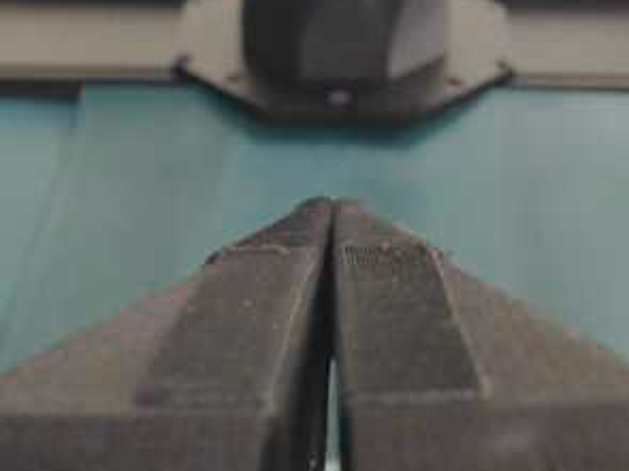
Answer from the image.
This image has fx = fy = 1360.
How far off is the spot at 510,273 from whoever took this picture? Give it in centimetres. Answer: 62.4
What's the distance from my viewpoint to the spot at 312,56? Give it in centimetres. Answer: 73.4
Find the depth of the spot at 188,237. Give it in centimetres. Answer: 64.5
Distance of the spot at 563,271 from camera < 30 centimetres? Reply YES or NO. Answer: NO
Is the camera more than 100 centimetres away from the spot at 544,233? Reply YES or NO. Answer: NO
